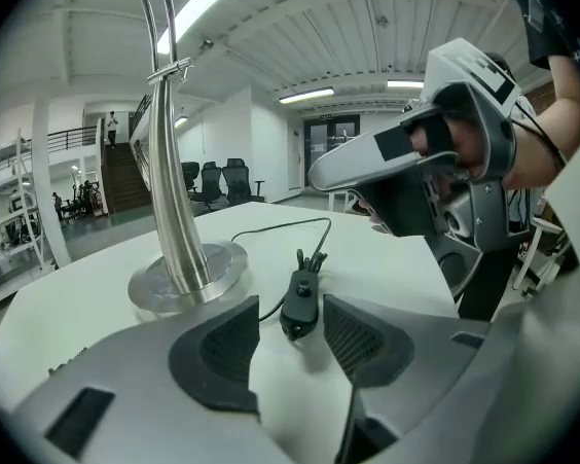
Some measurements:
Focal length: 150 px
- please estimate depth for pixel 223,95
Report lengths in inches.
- Close to 108.0 in.
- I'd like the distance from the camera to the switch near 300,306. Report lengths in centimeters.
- 11.1 cm.
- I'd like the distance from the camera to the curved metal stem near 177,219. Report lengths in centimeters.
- Close to 13.1 cm.
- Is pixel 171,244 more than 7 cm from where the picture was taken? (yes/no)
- Yes.
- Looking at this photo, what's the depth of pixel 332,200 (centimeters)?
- I'd say 158.5 cm.
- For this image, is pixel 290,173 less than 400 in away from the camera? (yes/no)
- Yes.
